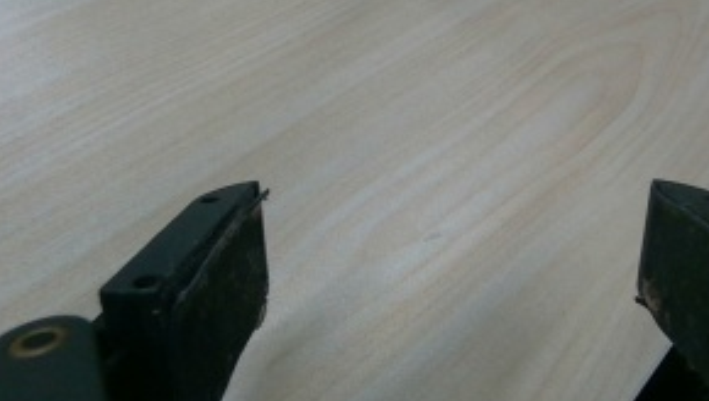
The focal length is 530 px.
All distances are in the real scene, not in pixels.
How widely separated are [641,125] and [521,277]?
7.0 centimetres

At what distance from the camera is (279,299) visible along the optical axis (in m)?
0.126

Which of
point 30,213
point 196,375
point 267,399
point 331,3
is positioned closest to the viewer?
point 196,375

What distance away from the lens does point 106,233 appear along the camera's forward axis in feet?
0.439

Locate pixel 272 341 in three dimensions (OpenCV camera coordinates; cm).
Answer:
(-1.8, 3.1, 12.1)

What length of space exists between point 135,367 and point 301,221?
7.2 centimetres

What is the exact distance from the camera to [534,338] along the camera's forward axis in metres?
0.122

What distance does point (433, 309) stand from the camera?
0.126 meters

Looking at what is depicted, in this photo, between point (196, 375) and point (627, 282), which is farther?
point (627, 282)

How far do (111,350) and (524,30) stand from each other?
0.162 meters

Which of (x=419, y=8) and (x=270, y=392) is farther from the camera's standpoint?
(x=419, y=8)

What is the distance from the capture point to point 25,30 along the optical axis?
169 mm

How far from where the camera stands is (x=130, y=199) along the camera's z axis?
0.139m

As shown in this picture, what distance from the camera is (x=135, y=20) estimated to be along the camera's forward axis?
0.173 m

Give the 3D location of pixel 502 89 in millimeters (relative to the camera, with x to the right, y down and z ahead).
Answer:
(47, -35, 164)

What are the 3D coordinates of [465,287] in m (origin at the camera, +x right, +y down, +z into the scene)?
(0.027, 0.021, 0.129)

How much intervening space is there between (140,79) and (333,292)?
87mm

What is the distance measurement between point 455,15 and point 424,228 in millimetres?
87

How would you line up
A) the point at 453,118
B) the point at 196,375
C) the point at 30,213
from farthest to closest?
the point at 453,118 > the point at 30,213 > the point at 196,375

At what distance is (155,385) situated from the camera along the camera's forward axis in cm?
6.8

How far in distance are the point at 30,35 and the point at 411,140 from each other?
0.391 ft

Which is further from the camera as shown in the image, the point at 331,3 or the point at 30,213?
the point at 331,3

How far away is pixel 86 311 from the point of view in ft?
0.405
